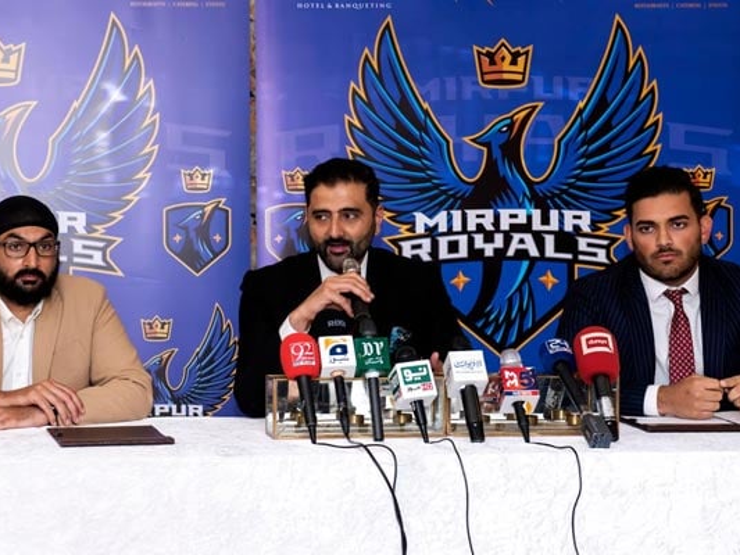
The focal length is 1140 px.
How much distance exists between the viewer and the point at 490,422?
261 centimetres

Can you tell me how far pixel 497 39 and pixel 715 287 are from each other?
139 cm

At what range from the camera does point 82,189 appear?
14.0ft

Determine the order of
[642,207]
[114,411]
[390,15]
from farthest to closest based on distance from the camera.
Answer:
[390,15] → [642,207] → [114,411]

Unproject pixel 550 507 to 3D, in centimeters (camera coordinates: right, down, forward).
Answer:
(37, 47, 233)

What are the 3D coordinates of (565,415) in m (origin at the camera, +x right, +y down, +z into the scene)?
(0.45, 0.32, 2.63)

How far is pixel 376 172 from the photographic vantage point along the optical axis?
14.4 ft

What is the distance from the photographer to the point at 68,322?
3.58 metres

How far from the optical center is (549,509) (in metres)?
2.33

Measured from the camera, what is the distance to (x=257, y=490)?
7.43 feet

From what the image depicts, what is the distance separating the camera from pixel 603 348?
2.58 metres

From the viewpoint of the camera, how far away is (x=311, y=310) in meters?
3.17

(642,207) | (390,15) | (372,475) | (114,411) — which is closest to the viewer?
(372,475)

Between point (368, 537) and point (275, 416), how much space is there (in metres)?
0.38

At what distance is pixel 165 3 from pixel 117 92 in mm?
383

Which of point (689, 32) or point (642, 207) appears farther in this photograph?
point (689, 32)

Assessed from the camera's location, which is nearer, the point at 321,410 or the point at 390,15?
the point at 321,410

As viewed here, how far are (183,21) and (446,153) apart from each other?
112 centimetres

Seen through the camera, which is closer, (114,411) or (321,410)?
(321,410)

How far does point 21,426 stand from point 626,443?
1.44m

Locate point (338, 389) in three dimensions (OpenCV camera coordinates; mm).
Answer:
(-70, 244, 2478)

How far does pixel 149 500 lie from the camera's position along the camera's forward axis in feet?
7.30

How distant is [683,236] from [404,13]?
146 centimetres
